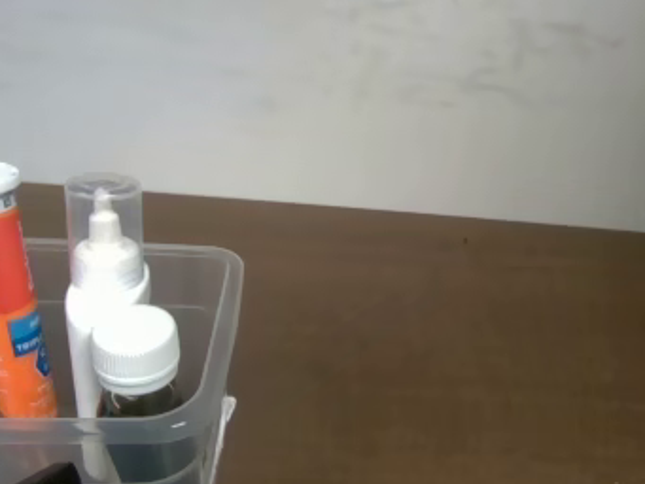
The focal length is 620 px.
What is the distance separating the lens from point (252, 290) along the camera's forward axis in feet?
1.547

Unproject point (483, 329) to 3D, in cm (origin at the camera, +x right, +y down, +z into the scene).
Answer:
(11.7, 6.4, 43.6)

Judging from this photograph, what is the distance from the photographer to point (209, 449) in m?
0.226

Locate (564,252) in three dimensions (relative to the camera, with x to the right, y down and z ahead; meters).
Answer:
(0.228, 0.010, 0.560)

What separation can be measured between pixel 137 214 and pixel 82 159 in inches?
15.14

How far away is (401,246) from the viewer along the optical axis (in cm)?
55.4

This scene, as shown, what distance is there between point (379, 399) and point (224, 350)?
14.5 cm

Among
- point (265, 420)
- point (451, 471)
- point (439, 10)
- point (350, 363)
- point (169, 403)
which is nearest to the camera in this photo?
point (169, 403)

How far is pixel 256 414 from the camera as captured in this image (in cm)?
34.7

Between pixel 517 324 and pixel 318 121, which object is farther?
pixel 318 121

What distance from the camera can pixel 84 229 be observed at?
266 millimetres

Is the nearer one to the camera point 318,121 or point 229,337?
point 229,337

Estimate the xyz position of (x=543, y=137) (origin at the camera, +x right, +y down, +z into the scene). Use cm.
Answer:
(21.4, -10.1, 57.9)

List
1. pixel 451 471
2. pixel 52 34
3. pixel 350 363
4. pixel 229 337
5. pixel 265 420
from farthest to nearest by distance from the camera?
pixel 52 34, pixel 350 363, pixel 265 420, pixel 451 471, pixel 229 337

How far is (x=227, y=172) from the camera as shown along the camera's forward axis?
0.624 metres

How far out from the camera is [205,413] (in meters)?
0.215

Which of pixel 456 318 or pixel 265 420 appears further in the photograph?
pixel 456 318

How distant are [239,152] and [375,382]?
315 mm

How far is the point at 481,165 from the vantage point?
1.961 ft

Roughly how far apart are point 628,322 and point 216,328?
0.345 meters

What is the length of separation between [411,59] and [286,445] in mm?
374

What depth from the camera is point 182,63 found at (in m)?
0.580

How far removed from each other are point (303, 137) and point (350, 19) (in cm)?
11.6
